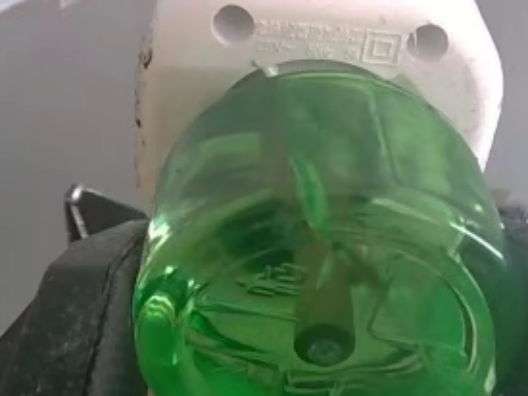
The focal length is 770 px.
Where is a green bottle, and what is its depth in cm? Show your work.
Location: (325, 293)
Opposite edges: (136, 283), (504, 252)
Span in the image = sqrt((504 - 136)**2 + (283 - 252)**2) = 369 px
True span ~ 3.7 cm
Distance = focal length * true span / span in the image = 770 * 3.7 / 369 = 7.7 cm
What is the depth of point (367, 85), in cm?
8.8
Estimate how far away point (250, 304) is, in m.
0.079
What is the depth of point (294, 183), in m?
0.074
